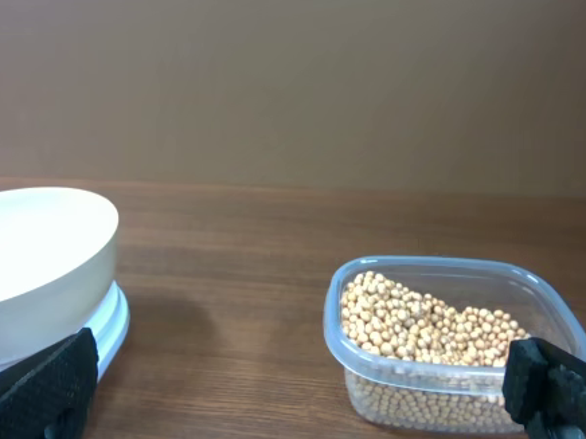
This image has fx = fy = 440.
**Would you say the white bowl at (0, 259) is to the right of my fingertips? Return a boolean.**
False

**Will moving the gripper forward by 10 cm overshoot the white bowl at (0, 259) at the fingertips? Return a boolean.**
False

